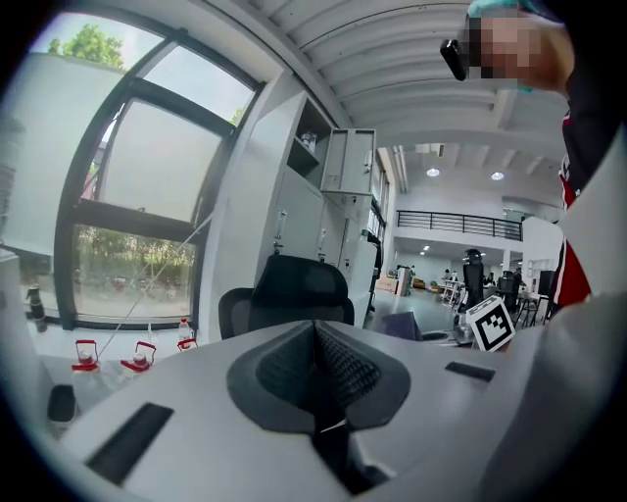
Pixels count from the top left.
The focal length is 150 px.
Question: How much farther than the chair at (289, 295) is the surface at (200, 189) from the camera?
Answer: 16.6 inches

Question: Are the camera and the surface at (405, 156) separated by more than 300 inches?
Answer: no

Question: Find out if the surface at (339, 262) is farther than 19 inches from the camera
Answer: yes

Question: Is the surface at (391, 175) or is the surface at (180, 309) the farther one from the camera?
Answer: the surface at (391, 175)

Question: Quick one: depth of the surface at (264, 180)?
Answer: 21.6 inches

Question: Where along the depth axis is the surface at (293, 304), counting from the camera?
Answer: 20.3 inches

